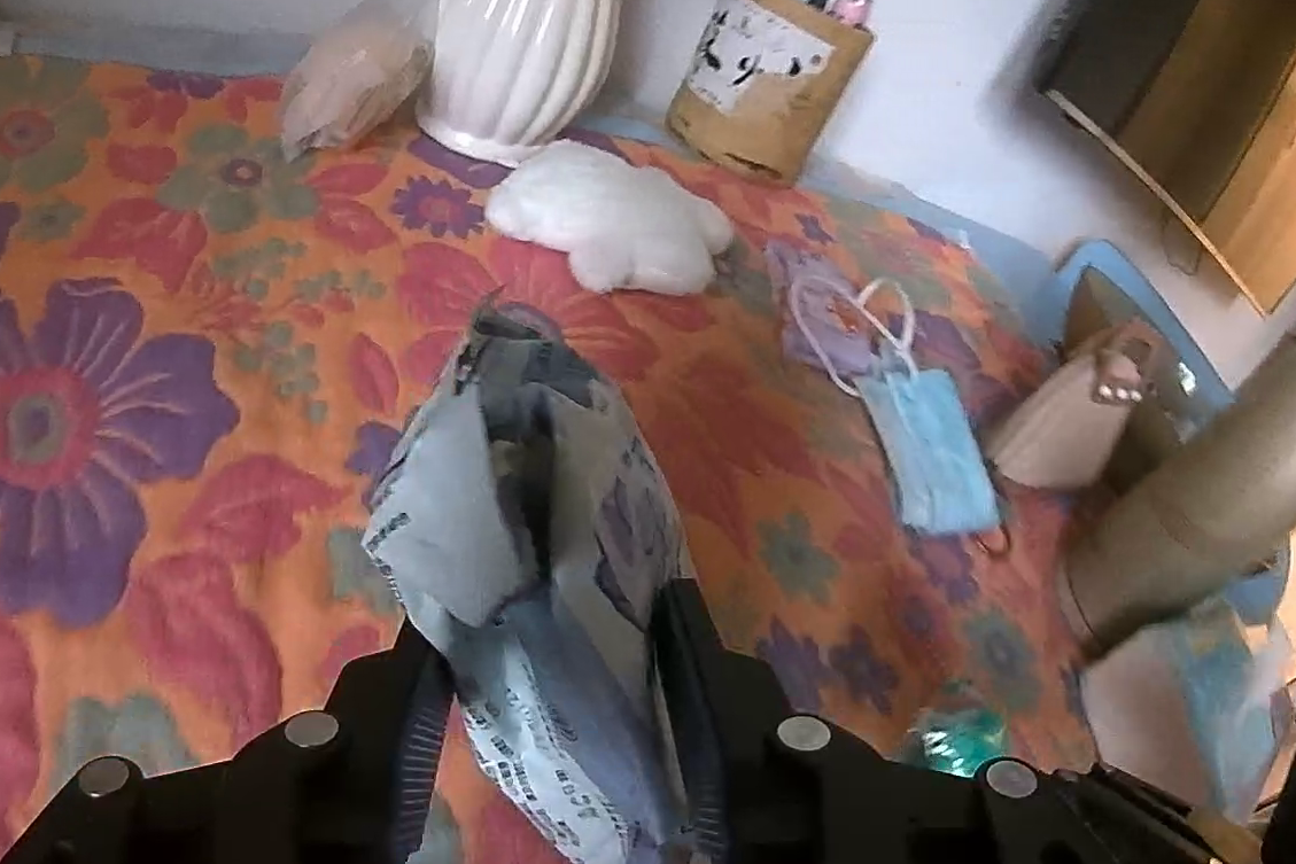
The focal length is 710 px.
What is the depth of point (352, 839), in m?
0.065
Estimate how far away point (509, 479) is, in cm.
9.8
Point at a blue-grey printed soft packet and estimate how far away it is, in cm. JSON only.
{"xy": [540, 523], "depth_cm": 10.0}
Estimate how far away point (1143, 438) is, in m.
0.322
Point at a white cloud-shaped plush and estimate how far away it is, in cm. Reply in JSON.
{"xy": [614, 213], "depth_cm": 25.8}
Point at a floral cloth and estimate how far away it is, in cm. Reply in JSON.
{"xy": [23, 386], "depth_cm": 16.3}
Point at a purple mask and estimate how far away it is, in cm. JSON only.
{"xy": [838, 317], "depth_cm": 29.7}
